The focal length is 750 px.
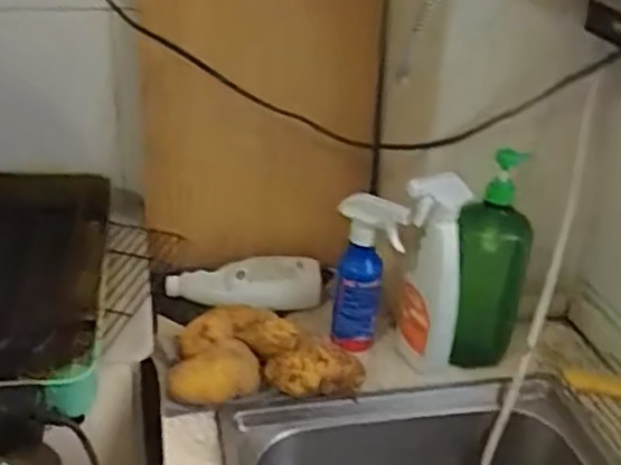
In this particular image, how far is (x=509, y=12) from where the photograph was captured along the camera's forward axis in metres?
0.992

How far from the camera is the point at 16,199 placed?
41.48 inches

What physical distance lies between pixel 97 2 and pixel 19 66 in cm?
23.9

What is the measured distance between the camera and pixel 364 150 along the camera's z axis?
969 mm

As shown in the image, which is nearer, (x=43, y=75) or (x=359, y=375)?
(x=359, y=375)

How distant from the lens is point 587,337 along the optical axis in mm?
1056

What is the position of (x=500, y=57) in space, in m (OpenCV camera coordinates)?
(0.266, -0.245, 1.052)

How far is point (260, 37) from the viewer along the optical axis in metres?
1.142

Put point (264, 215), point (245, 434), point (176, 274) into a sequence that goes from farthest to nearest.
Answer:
1. point (264, 215)
2. point (176, 274)
3. point (245, 434)

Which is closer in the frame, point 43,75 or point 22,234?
point 22,234

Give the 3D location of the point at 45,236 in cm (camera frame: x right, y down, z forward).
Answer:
(-36.6, 0.5, 102.0)

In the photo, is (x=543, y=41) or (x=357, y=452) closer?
(x=357, y=452)

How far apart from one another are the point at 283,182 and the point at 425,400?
38.1cm

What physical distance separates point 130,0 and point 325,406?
0.674 metres

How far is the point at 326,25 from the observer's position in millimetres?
1129

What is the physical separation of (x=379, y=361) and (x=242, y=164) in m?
0.346

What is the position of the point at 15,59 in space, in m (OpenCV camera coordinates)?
(-0.447, -0.261, 1.118)

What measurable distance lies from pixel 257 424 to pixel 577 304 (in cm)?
50.4

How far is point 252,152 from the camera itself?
1063 mm

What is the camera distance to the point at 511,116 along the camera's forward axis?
902 millimetres

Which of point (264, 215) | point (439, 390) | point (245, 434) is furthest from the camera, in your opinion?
point (264, 215)

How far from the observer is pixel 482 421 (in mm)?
920

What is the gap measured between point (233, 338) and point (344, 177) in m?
0.282
